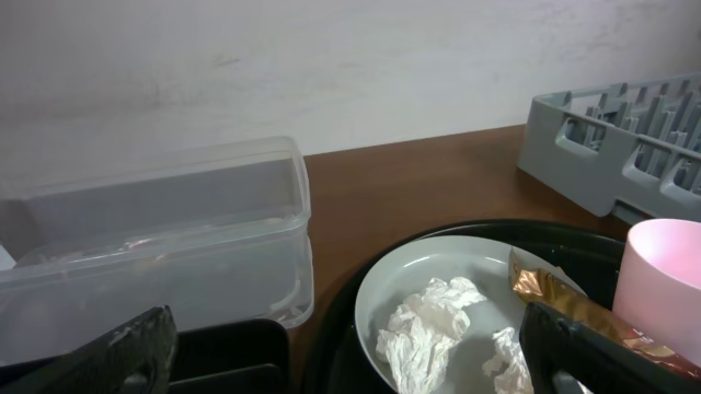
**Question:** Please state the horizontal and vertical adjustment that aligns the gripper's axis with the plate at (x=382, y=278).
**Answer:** Aligning the claw with the plate at (x=382, y=278) in the gripper frame takes 3.0 cm right and 13.9 cm down.

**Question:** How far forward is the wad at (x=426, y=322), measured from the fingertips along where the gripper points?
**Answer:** Roughly 12.3 cm ahead of the tips.

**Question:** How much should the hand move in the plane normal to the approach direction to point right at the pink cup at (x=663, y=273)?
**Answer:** The gripper should go 19.0 cm right and 6.2 cm down.

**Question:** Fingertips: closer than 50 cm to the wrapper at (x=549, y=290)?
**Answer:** Yes

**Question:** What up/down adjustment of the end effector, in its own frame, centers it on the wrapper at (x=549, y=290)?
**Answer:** In the gripper frame, the vertical correction needed to align with the wrapper at (x=549, y=290) is 11.5 cm down.

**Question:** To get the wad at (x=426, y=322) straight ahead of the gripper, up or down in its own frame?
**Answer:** In the gripper frame, pointing straight at the wad at (x=426, y=322) requires the gripper to move down.

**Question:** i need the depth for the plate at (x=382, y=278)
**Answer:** 32.8 cm, roughly.

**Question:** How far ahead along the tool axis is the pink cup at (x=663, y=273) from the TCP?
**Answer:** Around 10.1 cm to go.

